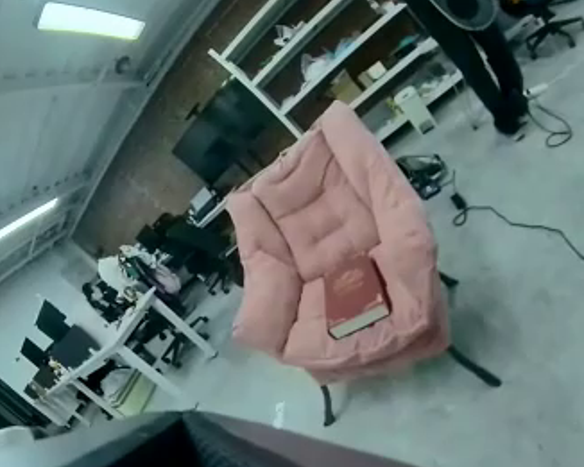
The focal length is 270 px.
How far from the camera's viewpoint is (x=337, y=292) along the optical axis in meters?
0.835

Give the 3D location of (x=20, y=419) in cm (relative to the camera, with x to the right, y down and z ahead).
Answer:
(-396.5, 291.0, 211.1)

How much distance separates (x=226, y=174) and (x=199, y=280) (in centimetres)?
157.8

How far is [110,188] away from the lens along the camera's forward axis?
3.854 m

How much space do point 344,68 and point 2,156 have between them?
3.564m

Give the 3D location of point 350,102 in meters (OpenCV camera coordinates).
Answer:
(0.626, -1.285, 2.774)

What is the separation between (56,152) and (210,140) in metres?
2.069

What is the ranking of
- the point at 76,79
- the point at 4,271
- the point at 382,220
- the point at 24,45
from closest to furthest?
the point at 382,220 < the point at 24,45 < the point at 76,79 < the point at 4,271

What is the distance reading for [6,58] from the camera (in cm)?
114.2

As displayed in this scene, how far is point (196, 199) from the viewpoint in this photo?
3.505 m

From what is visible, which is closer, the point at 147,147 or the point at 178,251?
the point at 178,251

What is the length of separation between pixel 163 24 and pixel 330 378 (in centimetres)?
392.0

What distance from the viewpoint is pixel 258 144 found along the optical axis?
330.8cm

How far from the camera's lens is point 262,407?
4.112 feet

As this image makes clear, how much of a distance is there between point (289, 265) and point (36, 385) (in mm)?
3335

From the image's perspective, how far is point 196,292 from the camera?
3643 mm

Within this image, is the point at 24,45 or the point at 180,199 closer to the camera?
the point at 24,45

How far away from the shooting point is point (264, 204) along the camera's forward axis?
3.857 ft

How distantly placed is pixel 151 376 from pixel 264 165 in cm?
271.3

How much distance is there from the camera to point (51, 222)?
3392mm

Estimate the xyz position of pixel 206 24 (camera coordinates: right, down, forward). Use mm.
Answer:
(-810, -2612, 2896)

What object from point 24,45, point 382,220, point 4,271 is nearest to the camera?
point 382,220
